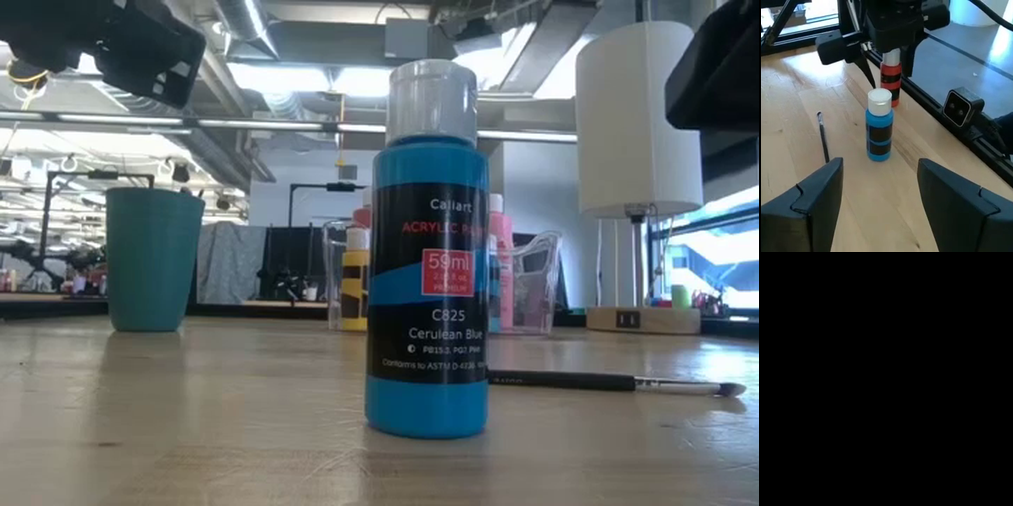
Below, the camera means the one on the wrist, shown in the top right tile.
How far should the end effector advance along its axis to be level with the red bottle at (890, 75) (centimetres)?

26.9

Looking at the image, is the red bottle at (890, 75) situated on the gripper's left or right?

right

